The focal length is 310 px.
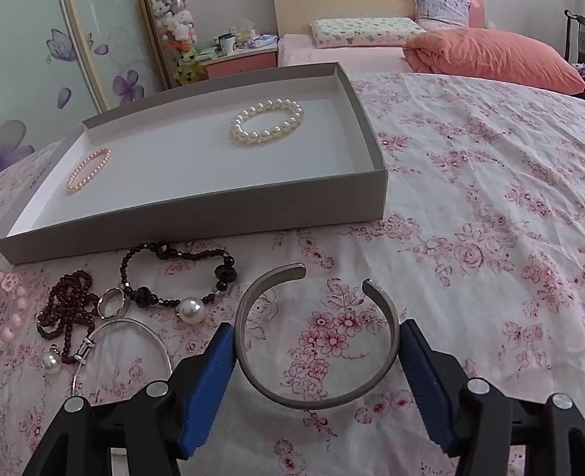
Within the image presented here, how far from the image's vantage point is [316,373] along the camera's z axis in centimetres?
11.9

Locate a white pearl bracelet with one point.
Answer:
(267, 119)

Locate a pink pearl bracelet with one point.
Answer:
(89,169)

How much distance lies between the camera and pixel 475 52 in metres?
0.79

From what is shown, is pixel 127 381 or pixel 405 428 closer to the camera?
pixel 405 428

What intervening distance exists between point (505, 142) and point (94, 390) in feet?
1.13

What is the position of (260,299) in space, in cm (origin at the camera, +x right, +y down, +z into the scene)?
(-1.6, 3.0, 14.7)

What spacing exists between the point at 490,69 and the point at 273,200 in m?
1.10

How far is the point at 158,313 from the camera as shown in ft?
0.49

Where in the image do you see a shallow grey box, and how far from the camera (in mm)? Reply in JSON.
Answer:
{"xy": [199, 219], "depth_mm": 162}

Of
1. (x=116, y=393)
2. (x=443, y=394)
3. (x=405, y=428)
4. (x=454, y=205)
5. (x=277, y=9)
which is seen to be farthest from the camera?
(x=277, y=9)

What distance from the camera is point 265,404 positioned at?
112 millimetres

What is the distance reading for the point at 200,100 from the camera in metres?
0.31

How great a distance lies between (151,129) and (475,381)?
14.00 inches

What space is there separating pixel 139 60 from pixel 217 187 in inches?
78.90

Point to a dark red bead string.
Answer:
[67, 303]

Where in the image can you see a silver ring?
[112,304]

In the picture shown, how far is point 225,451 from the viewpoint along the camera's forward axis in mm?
100

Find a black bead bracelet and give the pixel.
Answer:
(179, 273)

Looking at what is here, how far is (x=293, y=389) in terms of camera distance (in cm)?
11.5

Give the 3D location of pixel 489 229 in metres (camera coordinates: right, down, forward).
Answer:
(0.115, -0.006, 0.154)

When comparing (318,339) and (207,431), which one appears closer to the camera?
(207,431)

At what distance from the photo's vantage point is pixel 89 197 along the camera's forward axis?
0.783ft
